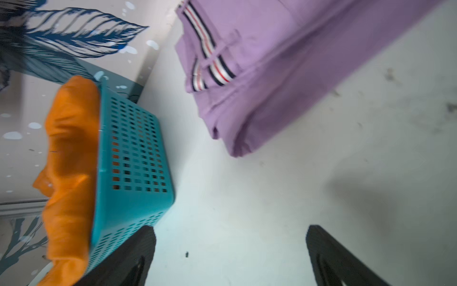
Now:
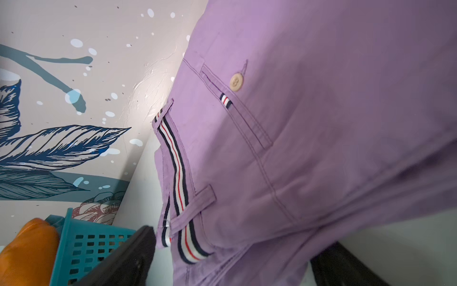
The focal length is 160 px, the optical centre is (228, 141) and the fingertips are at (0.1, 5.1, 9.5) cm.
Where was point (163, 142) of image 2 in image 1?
[188, 25]
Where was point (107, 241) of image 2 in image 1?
[135, 111]
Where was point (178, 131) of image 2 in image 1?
[204, 9]
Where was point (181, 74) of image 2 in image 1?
out of view
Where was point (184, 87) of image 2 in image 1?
out of view
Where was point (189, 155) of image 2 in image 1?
[214, 21]
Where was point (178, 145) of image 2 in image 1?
[204, 20]
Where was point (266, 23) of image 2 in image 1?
out of view
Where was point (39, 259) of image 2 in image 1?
[90, 99]
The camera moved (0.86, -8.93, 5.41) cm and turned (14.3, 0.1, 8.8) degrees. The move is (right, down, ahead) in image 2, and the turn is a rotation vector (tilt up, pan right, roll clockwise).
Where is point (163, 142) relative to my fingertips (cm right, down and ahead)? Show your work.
Match in image 1: (188, 25)
Lens distortion: small, but non-square pixels can throw off triangulation
Estimated depth ≈ 23.4 cm
Right of the camera = (x − centre x) × depth ÷ focal length = (163 − 228) × 23.4 ÷ 160 = -9.5 cm
Down from the camera = (y − centre y) × depth ÷ focal length = (142 − 141) × 23.4 ÷ 160 = 0.1 cm
Offset = (right, down, depth) − fingertips = (-9.5, 0.1, 23.4) − (0.1, 5.1, 9.5) = (-9.6, -5.0, 13.9) cm
Between the fingers? no
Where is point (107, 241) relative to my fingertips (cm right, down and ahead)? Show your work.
Match in image 1: (135, 111)
Lens distortion: small, but non-square pixels can throw off triangulation
Estimated depth ≈ 23.3 cm
Right of the camera ≈ -17.6 cm
Down from the camera ≈ 13.5 cm
Offset = (right, down, depth) − fingertips = (-17.6, 13.5, 23.3) − (0.1, 5.1, 9.5) = (-17.7, 8.4, 13.8) cm
Between the fingers? no
